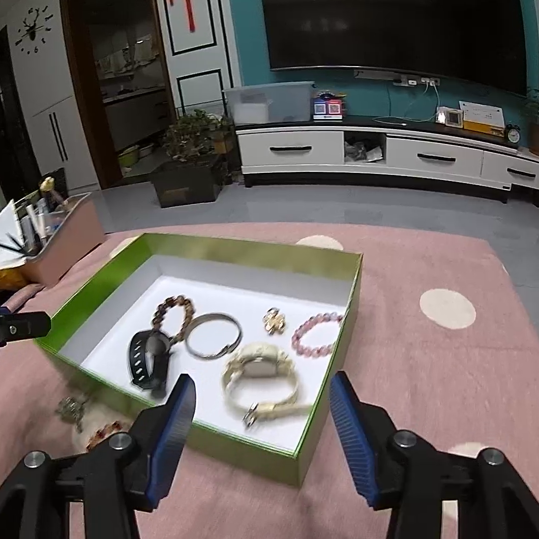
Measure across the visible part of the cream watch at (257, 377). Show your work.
Physical size ≈ 6.4 cm
Edges: (245, 345), (274, 418)
Apparent size = √((274 - 245)² + (418 - 345)²) = 79 px
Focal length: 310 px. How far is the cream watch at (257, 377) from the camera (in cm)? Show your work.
Distance from the camera = focal length · physical size / apparent size = 310 · 6.4 / 79 = 25.1 cm
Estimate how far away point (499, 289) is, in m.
0.327
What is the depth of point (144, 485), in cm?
6.2
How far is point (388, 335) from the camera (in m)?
0.302
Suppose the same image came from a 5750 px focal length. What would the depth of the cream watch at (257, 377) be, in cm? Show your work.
Distance from the camera = focal length · physical size / apparent size = 5750 · 6.4 / 79 = 465.8 cm
